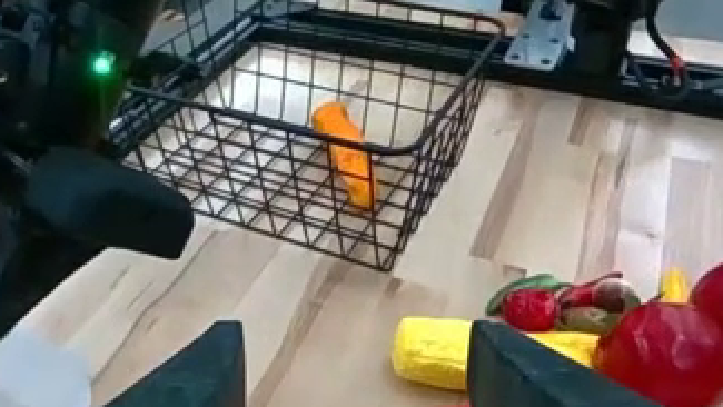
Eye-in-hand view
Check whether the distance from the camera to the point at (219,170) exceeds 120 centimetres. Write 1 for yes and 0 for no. 0
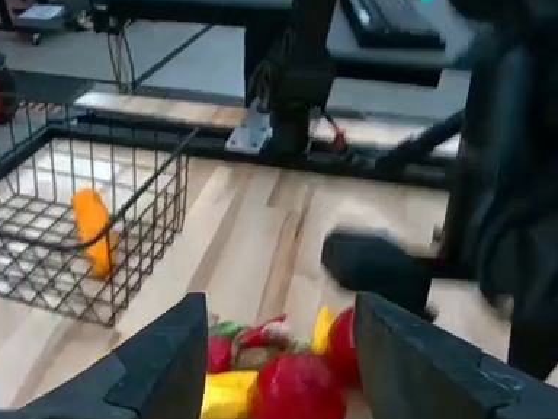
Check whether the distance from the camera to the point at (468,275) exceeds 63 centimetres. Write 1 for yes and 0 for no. 0
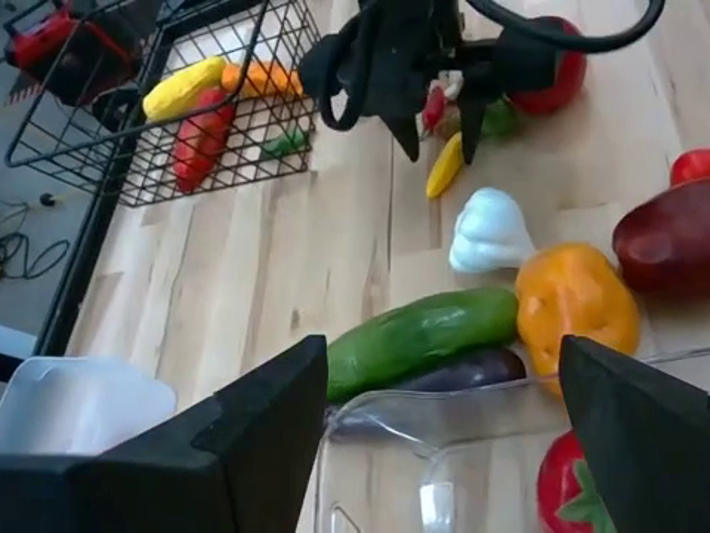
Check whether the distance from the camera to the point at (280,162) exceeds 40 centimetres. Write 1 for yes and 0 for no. 1
